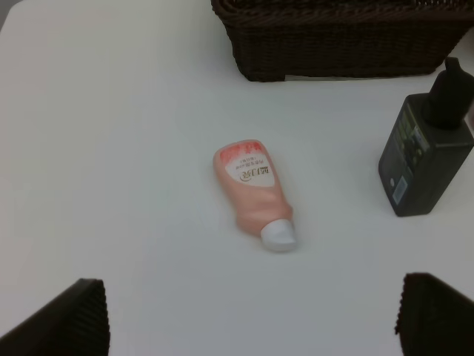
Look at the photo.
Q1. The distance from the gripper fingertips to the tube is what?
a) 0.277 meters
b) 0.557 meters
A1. a

